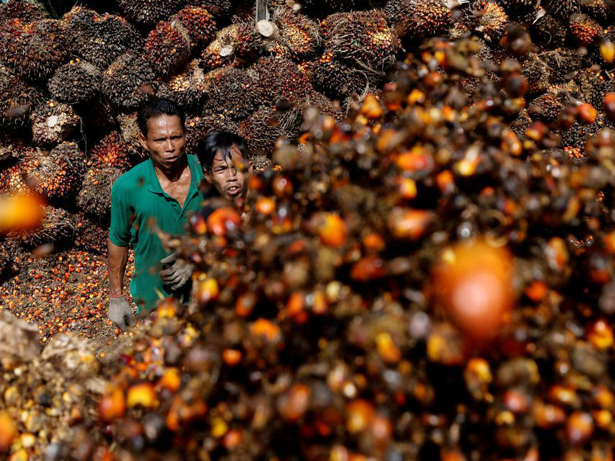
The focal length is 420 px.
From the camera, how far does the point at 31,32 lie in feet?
13.9

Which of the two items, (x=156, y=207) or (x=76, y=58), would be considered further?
(x=76, y=58)

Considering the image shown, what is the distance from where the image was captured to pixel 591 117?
1.06 meters

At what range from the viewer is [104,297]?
14.3ft

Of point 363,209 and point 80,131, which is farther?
point 80,131

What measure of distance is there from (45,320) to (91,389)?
12.2 ft

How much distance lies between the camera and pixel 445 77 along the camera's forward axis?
0.99 metres

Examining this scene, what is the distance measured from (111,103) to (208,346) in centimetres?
425

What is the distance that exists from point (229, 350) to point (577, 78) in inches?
186

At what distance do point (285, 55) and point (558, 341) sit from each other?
4.01m

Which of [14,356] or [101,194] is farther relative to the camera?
[101,194]

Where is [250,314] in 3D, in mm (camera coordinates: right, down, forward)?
(-108, 160, 809)

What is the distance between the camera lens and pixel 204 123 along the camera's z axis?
414cm

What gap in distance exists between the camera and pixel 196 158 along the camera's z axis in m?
2.75

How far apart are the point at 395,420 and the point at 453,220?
37 cm

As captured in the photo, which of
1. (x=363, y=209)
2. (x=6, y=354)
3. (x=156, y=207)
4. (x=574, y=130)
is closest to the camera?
(x=363, y=209)

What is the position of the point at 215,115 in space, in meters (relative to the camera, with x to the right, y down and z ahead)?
(-0.90, -1.13, 4.18)

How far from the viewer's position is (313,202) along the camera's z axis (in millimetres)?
922

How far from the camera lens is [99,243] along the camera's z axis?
474 cm

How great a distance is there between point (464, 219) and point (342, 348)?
0.32 metres

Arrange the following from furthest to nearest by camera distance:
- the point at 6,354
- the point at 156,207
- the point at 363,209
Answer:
the point at 156,207 > the point at 6,354 > the point at 363,209

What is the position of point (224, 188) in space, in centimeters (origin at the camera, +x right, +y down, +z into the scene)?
(-42, -21, 215)

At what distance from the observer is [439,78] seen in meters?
0.97
